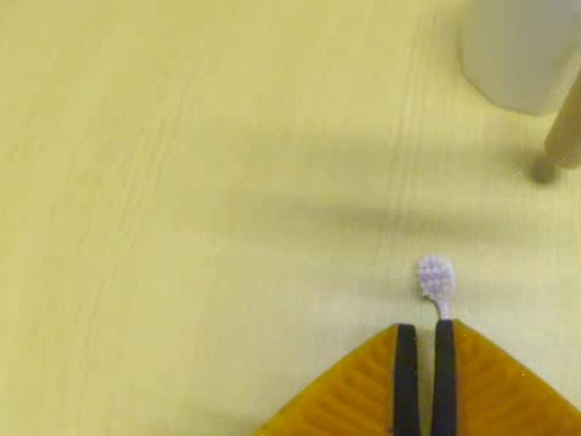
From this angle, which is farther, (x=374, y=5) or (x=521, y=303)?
(x=374, y=5)

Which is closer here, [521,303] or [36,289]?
[521,303]

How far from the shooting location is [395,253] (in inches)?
7.99

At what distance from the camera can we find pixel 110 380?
0.210 metres

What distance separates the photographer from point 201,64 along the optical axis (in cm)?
26.8

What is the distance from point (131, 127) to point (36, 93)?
4.26 inches

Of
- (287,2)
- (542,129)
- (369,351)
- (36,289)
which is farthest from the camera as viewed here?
(287,2)

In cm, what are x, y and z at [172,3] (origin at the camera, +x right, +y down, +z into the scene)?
(-9.6, -16.9, 29.8)

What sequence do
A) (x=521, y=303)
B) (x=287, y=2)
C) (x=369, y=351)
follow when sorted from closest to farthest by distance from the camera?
(x=369, y=351)
(x=521, y=303)
(x=287, y=2)

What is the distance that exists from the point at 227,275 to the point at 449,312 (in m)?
0.102

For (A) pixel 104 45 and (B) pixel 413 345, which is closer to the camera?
(B) pixel 413 345

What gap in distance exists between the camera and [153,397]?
8.00 inches

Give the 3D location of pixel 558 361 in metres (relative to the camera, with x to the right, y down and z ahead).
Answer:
(0.109, 0.077, 0.168)

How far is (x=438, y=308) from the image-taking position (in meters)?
0.188

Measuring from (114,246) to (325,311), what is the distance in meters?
0.117

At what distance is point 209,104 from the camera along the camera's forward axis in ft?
0.835

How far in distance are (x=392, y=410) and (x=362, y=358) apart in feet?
0.100

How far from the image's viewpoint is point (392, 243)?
20.5cm

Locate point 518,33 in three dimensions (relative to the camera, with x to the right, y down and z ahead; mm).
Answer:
(94, -88, 162)

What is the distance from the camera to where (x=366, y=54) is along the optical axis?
0.807 feet

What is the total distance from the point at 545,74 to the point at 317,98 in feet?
0.395

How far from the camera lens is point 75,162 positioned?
0.261 m

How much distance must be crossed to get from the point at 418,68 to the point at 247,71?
0.329 ft
